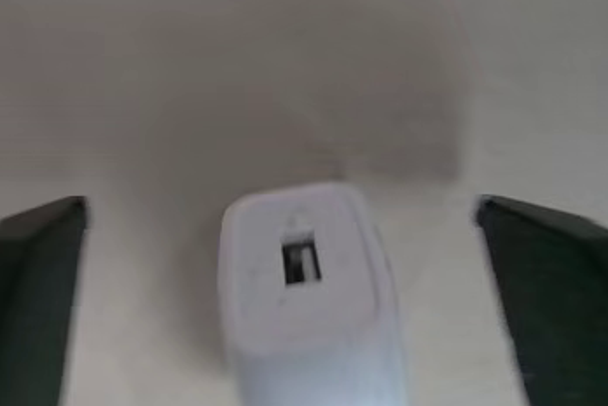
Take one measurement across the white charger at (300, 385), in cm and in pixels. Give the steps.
True size: about 2.1 cm
Opposite edges: (237, 393), (404, 372)
Apparent size = sqrt((404 - 237)^2 + (393 - 372)^2) = 168 px
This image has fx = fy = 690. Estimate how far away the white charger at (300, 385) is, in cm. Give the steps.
Depth = focal length * true size / apparent size = 690 * 2.1 / 168 = 8.6 cm
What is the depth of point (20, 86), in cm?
10.1
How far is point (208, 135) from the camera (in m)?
0.105
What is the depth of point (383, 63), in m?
0.100
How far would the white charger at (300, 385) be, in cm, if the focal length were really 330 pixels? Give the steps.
Depth = focal length * true size / apparent size = 330 * 2.1 / 168 = 4.1 cm
